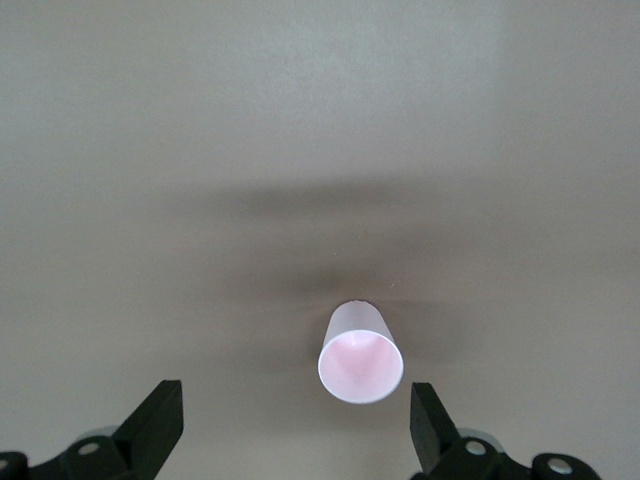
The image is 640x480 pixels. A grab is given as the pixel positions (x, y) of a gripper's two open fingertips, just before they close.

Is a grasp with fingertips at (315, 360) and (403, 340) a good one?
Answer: Yes

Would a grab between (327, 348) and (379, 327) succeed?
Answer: No

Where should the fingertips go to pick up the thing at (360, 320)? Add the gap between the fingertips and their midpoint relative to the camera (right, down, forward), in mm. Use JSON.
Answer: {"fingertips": [[311, 356], [406, 346]], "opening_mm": 90, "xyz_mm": [34, 102, 368]}

